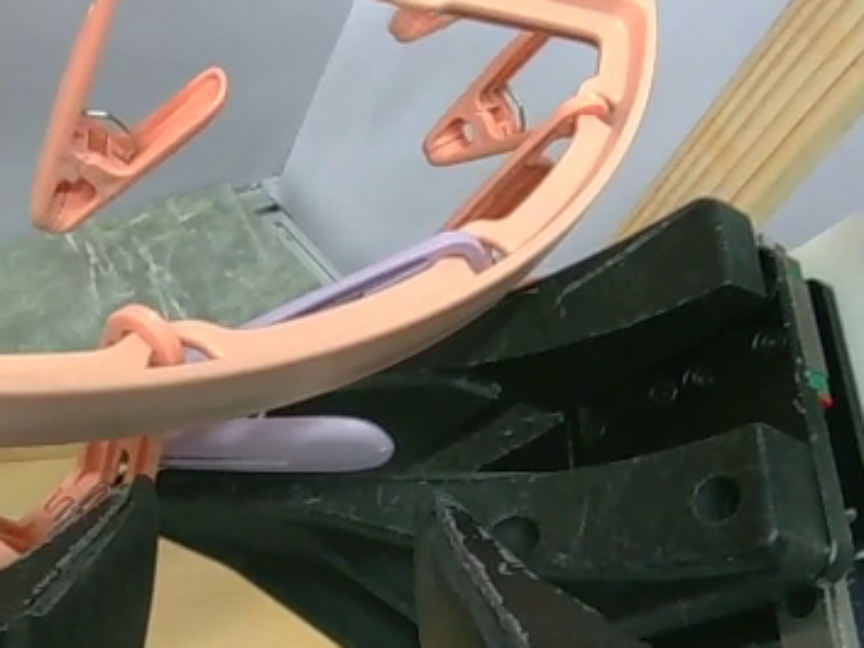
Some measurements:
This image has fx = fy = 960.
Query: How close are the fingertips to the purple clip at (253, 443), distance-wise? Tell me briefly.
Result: Measured at the fingertips, my distance to the purple clip at (253, 443) is 30 millimetres.
